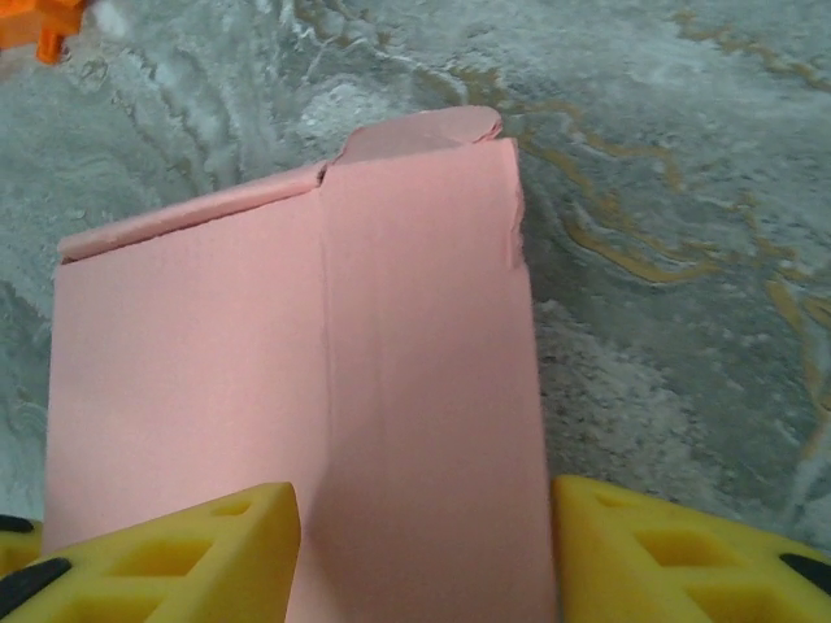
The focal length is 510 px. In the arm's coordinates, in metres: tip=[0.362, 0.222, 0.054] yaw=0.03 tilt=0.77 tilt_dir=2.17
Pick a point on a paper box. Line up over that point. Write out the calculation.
Paper box: at (391, 391)
Spot straight below the gripper: (422, 503)
Error right in the image ≈ -0.005 m
Error up in the image ≈ 0.021 m
Image right, in the arm's axes = (cos(yaw), sin(yaw)) = (cos(0.03), sin(0.03)) = (1.000, 0.030)
Image up, in the arm's axes = (-sin(yaw), cos(yaw)) = (-0.030, 1.000)
Move = error right × image right + error up × image up = -0.005 × (1.000, 0.030) + 0.021 × (-0.030, 1.000) = (-0.006, 0.021) m
Goal = tip + move = (0.362, 0.222) + (-0.006, 0.021) = (0.356, 0.243) m
Length of the move = √((-0.006)² + 0.021²) = 0.022 m
Already lined up (within 0.02 m)? 0.022 ≥ 0.02, so no
